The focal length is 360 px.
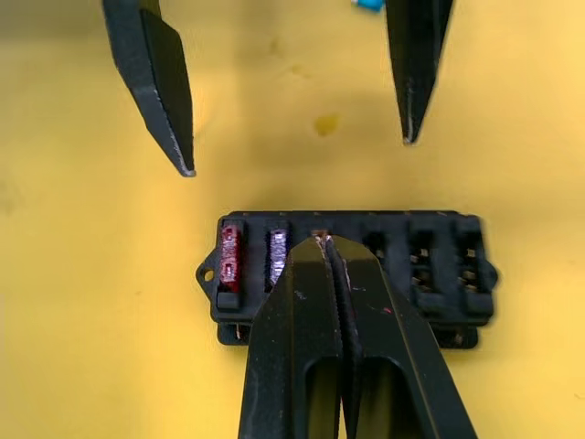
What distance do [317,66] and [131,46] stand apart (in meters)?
0.092

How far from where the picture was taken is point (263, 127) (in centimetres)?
16.0

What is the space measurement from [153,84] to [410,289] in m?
0.100

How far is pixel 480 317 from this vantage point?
107 mm

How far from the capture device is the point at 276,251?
0.386ft

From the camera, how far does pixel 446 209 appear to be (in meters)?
0.141

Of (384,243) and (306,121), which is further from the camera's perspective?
(306,121)

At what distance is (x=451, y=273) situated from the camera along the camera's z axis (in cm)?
11.1

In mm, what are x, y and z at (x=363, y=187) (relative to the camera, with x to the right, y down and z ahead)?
(30, -13, 146)

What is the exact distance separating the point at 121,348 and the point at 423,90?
0.450 feet

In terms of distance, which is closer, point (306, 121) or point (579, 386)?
point (579, 386)

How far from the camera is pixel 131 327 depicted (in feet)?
0.440

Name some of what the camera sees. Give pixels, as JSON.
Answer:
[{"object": "teal fuse", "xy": [368, 5]}]

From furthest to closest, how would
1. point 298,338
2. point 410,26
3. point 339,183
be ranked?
point 339,183 > point 410,26 > point 298,338

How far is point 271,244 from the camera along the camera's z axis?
0.119 meters

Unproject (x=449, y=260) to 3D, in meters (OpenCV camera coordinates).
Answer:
(0.050, 0.013, 0.113)

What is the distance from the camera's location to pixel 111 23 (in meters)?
0.102

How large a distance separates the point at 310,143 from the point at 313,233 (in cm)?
5.2
